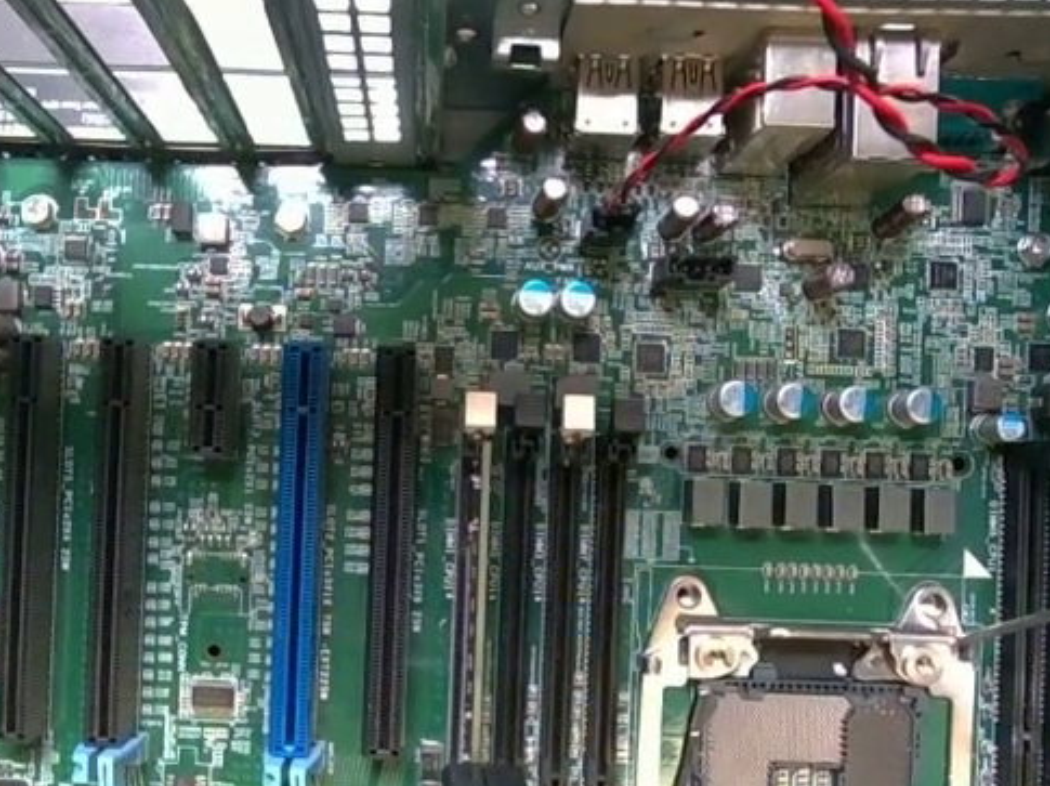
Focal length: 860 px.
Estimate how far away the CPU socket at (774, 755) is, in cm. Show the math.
True span ≈ 7.7 cm
Endpoints: (634, 749), (972, 765)
Span in the image = √((972 − 634)² + (765 − 749)²) = 338 px
Distance from the camera = focal length × true span ÷ span in the image = 860 × 7.7 ÷ 338 = 19.6 cm
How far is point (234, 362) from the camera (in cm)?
19.0
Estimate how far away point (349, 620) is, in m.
0.195
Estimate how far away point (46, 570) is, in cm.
19.2
